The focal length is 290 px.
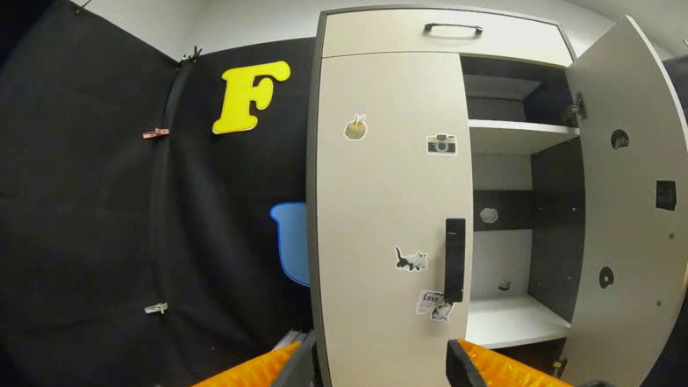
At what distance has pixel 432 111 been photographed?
0.422m

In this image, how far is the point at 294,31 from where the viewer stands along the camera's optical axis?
3.181 feet

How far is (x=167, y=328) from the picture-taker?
787mm

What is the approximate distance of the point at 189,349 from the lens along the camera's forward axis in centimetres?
82.3

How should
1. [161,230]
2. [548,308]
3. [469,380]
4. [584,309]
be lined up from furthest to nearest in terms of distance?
[161,230] → [548,308] → [584,309] → [469,380]

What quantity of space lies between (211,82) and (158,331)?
106.3 cm

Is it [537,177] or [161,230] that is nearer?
[537,177]

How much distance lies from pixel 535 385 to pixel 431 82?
47.7 centimetres

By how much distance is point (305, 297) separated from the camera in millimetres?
846

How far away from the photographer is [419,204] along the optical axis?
1.366 ft

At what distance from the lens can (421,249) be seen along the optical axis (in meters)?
0.412

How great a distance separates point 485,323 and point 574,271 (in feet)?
0.760

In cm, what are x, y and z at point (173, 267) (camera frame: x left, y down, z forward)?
(62.7, 28.2, 85.0)

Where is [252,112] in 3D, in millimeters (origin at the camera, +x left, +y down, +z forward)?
(323, -320, 909)

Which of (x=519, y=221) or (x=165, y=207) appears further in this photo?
(x=165, y=207)

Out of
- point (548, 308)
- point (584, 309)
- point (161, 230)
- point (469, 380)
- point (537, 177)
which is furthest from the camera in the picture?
point (161, 230)

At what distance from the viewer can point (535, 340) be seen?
37.2 centimetres

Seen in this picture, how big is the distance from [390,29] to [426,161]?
312mm

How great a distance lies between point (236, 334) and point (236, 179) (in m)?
0.634

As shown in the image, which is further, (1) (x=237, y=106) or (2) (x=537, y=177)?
(1) (x=237, y=106)

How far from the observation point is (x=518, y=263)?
64.4 centimetres

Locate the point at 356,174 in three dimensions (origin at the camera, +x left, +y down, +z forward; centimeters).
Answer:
(-1.9, -3.5, 43.8)

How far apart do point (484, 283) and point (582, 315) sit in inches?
13.64
